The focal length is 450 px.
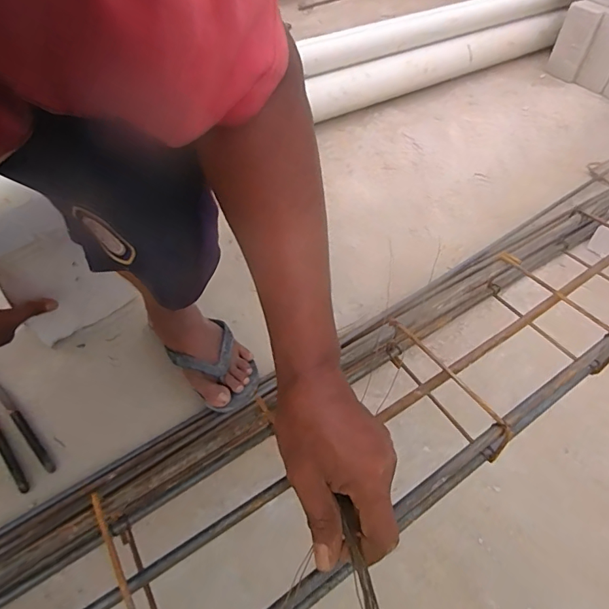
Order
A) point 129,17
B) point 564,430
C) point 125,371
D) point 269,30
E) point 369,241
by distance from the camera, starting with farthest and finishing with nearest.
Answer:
point 369,241
point 125,371
point 564,430
point 269,30
point 129,17

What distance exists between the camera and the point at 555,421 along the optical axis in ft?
2.129

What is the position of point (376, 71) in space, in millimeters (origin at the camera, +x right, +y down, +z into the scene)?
(206, -665, 1243)

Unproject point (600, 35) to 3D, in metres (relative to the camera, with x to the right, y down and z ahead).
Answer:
(0.914, -0.830, 1.343)

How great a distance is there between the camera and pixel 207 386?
641 millimetres

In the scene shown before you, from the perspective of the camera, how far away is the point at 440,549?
549 mm

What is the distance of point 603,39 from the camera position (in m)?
1.339

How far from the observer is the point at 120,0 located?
0.153m

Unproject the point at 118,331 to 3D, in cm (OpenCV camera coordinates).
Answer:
(-31.7, 4.5, 75.9)

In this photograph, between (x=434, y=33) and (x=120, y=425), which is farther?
(x=434, y=33)

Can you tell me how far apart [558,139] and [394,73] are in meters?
0.489

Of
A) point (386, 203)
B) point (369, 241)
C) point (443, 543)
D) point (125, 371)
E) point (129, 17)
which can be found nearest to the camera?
point (129, 17)

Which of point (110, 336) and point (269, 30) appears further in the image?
point (110, 336)

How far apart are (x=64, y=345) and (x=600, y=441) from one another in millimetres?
827

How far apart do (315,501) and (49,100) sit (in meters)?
0.263

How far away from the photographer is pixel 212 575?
51.7 centimetres

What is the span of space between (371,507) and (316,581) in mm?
75

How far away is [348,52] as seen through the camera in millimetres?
1248

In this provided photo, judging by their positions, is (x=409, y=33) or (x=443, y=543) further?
(x=409, y=33)

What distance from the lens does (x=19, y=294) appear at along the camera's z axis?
0.636 metres

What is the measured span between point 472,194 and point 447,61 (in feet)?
1.975

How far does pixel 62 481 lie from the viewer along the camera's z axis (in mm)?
589

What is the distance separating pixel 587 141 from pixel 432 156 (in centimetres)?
42.0
